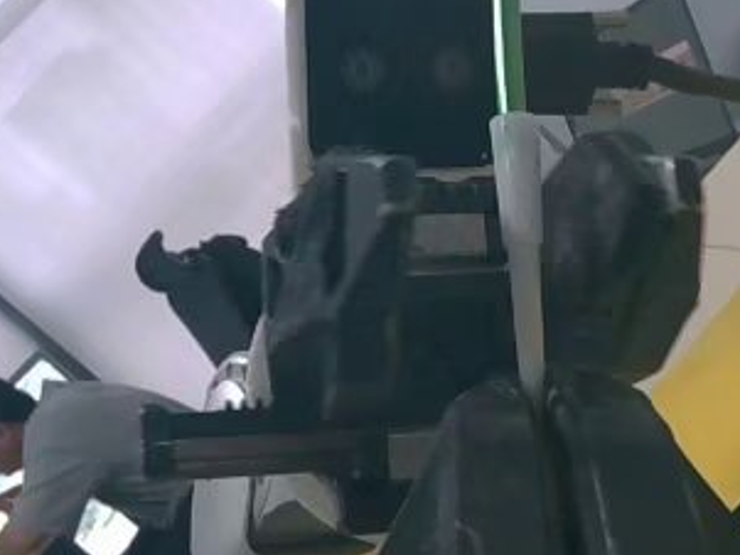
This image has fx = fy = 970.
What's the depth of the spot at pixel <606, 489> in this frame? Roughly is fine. 7 centimeters
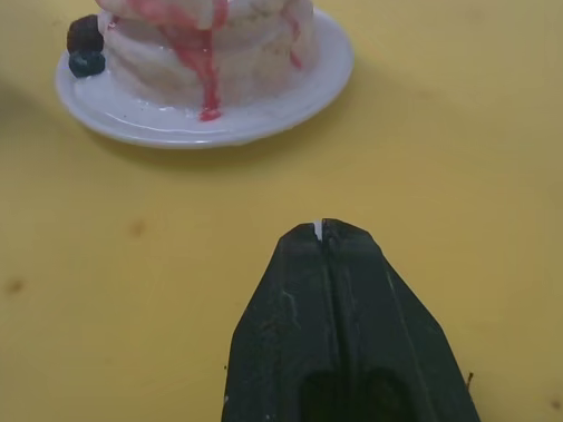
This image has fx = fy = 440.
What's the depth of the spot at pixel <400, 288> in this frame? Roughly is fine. 7 centimeters
